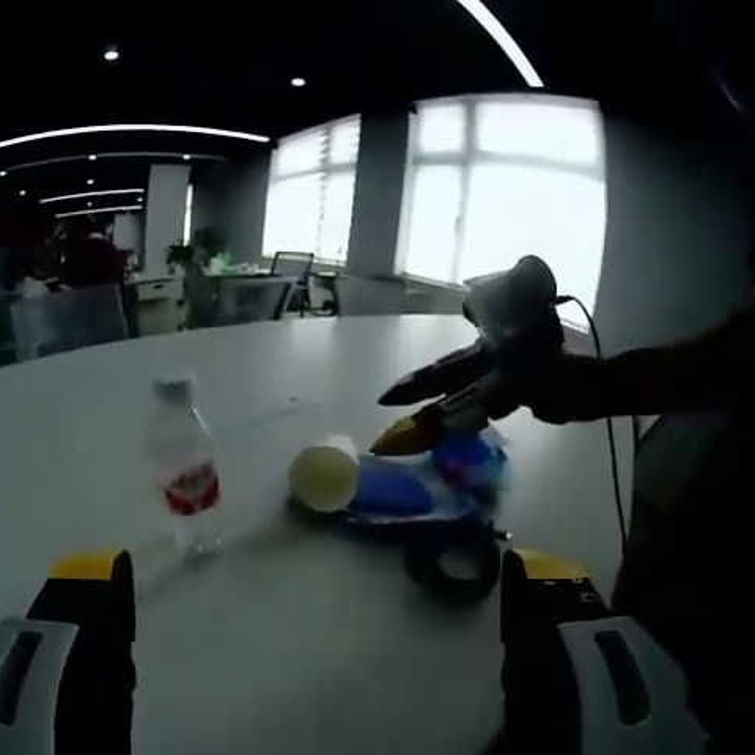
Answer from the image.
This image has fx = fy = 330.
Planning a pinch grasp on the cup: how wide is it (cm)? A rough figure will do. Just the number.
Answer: 7
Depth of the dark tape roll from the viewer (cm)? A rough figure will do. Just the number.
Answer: 29
